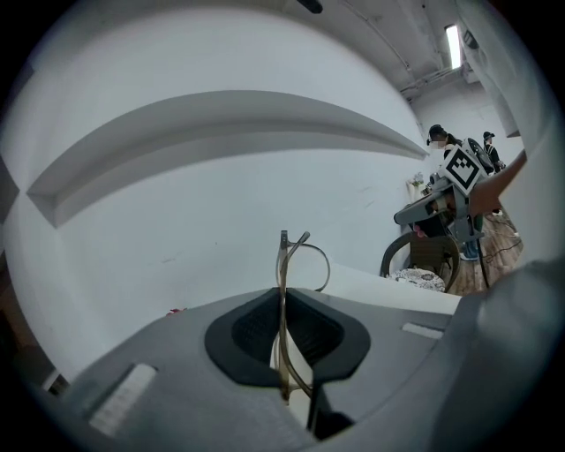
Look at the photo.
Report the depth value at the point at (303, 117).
21.8 in
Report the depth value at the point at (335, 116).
22.6 in
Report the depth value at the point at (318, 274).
22.9 in
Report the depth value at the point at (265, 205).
20.0 in
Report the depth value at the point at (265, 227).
19.9 in
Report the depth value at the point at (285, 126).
21.9 in
